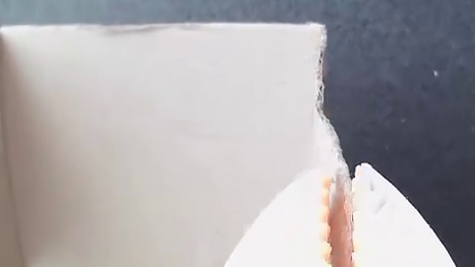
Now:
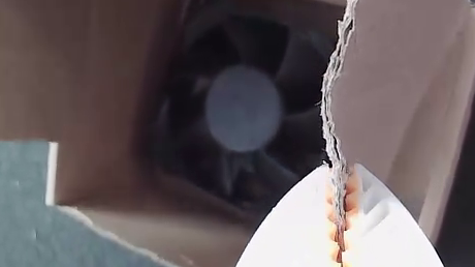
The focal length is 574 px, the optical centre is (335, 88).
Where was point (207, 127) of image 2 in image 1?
out of view
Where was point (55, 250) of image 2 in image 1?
out of view
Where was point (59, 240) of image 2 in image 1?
out of view
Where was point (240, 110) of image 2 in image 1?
out of view
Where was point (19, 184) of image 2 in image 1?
out of view
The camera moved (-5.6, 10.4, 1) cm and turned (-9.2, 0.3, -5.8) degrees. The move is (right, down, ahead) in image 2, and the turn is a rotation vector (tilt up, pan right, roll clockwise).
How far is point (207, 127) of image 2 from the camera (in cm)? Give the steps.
Match in image 1: out of view, so can't triangulate
Depth ~ 29.2 cm
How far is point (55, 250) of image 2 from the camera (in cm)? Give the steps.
Match in image 1: out of view, so can't triangulate
Depth ~ 35.2 cm
